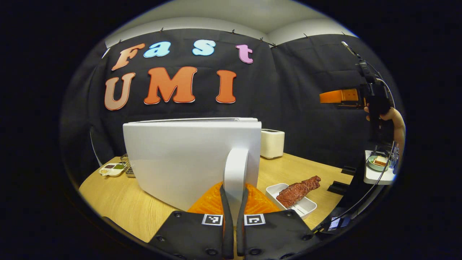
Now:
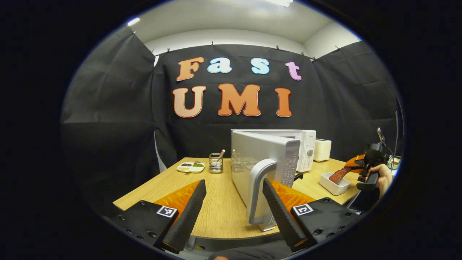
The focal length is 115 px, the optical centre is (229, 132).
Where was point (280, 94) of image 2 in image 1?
[223, 77]
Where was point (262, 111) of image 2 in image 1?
[196, 96]
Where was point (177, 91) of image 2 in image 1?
[109, 81]
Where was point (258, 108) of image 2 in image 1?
[192, 94]
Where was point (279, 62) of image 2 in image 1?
[229, 44]
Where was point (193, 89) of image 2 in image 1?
[123, 77]
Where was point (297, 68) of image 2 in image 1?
[250, 51]
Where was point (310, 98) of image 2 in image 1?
[261, 83]
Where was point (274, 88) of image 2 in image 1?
[215, 70]
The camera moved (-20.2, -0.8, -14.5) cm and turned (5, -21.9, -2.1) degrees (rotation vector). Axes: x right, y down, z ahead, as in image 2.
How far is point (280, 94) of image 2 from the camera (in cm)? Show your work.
Same point in image 1: (223, 77)
Lens distortion: too large to triangulate
Depth ~ 95.5 cm
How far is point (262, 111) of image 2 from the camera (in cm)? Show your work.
Same point in image 1: (196, 96)
Lens distortion: too large to triangulate
Depth ~ 95.9 cm
